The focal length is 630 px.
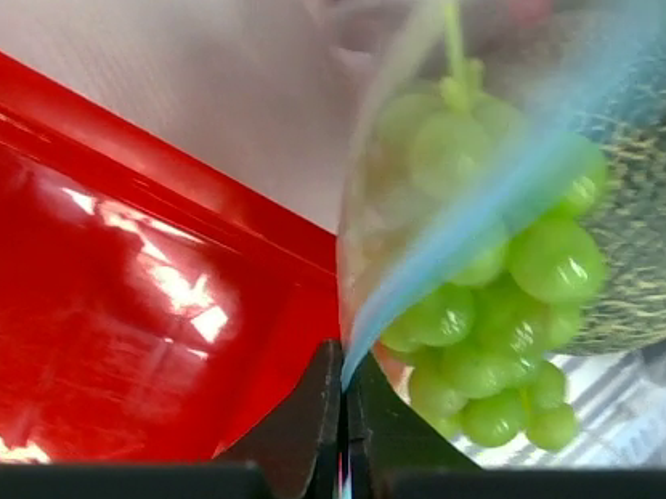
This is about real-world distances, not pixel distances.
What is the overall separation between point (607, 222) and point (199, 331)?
177 millimetres

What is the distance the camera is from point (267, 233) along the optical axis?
0.20 meters

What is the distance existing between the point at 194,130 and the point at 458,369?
16.2cm

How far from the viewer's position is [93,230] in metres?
0.25

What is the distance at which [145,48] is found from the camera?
0.25 metres

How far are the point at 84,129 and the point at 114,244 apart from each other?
8.7 cm

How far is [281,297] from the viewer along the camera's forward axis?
29.0 centimetres

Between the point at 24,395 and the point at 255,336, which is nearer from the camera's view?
the point at 24,395

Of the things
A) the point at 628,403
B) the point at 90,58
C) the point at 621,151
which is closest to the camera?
the point at 621,151

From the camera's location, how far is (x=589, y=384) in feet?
1.31

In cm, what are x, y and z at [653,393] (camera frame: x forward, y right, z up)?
(43.0, 22.9, -10.3)

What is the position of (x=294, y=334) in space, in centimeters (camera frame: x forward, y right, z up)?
(29.5, -1.8, -4.0)

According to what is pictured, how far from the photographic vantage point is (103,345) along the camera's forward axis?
0.26m

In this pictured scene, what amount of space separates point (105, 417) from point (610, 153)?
0.714ft

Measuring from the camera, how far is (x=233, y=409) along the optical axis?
0.29 m

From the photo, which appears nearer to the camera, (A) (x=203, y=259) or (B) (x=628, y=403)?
(A) (x=203, y=259)

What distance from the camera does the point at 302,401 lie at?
10.3cm
